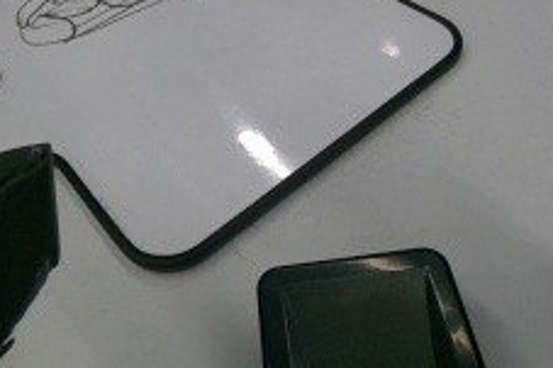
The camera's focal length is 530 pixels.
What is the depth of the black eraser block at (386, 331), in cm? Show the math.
Real size: about 4.7 cm
Edge pixels: (261, 331), (471, 331)
Size in the image = 471 - 261 = 210 px
Distance = focal length * real size / size in the image = 530 * 4.7 / 210 = 11.9 cm
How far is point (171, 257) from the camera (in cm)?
16.4
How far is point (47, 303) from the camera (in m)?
0.163
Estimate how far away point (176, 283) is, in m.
0.162
